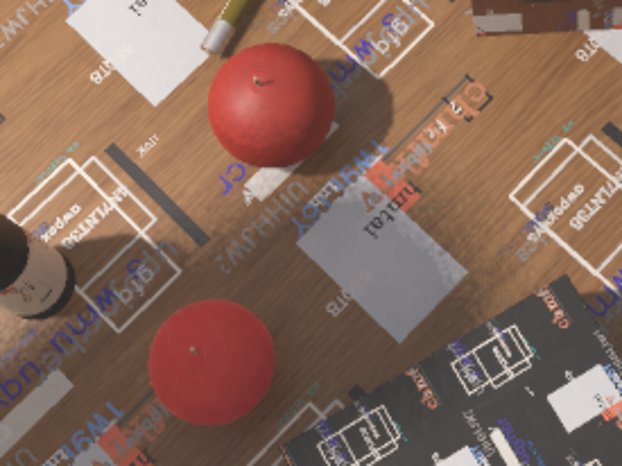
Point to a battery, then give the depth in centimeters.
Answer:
(229, 19), 82.6 centimeters

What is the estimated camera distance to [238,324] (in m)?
0.730

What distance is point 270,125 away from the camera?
29.48 inches

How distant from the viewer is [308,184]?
803 millimetres

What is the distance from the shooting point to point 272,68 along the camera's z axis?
2.468 ft

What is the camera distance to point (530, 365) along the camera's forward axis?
693 millimetres
